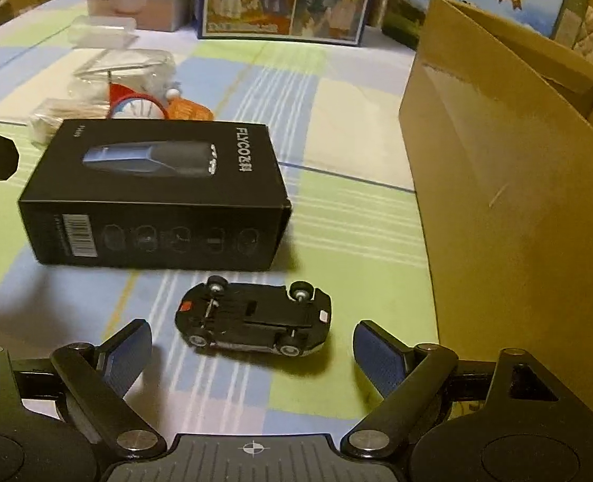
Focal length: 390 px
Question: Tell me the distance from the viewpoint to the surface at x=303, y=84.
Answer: 0.369 metres

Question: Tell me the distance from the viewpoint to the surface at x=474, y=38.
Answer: 0.181 metres

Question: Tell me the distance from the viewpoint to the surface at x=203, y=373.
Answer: 0.155 metres

